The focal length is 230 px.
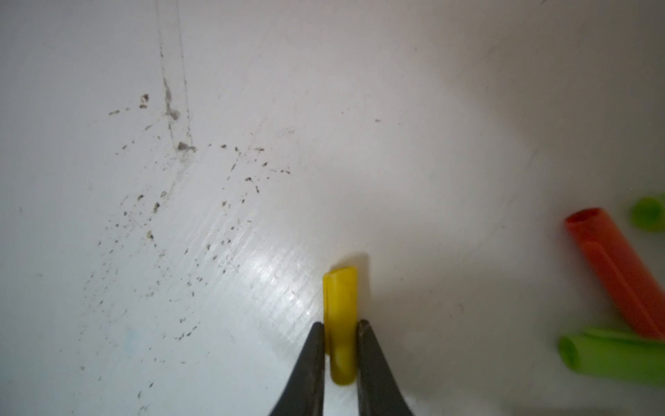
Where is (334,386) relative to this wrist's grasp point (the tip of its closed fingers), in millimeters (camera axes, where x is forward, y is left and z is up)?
(2, 1, -20)

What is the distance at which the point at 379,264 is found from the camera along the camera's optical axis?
9.3cm

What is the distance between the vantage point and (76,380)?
118 millimetres

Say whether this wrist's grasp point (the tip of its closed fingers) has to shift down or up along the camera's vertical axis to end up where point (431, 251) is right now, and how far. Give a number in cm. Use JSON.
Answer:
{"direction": "up", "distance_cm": 3.4}

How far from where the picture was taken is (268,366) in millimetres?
101

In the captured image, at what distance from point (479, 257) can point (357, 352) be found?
5.7 cm

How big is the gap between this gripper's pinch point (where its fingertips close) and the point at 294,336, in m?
0.019

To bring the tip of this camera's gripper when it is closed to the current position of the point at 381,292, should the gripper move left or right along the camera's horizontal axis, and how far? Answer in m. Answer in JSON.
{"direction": "right", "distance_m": 0.018}

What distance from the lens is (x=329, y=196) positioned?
9.6 cm

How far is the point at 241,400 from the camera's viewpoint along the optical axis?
103mm

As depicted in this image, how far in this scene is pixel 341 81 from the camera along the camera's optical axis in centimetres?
9.5

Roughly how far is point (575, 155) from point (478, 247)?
44mm

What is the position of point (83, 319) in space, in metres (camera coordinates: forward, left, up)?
(0.117, 0.127, -0.054)

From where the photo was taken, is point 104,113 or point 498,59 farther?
point 104,113

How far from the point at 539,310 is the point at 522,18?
99 mm

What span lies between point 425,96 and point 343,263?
69mm

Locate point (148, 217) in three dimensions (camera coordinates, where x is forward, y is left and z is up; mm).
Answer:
(110, 89, -6)

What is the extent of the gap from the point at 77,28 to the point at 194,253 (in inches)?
4.79

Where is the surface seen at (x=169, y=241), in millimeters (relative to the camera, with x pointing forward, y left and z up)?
(108, 78, -16)

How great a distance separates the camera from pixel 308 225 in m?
0.098

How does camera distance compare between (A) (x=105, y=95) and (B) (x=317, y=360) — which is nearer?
(B) (x=317, y=360)

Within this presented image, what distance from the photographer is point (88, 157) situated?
0.116m

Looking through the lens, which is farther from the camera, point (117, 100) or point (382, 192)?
point (117, 100)

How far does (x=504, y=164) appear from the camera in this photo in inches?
3.37

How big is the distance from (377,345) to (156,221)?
0.361 ft
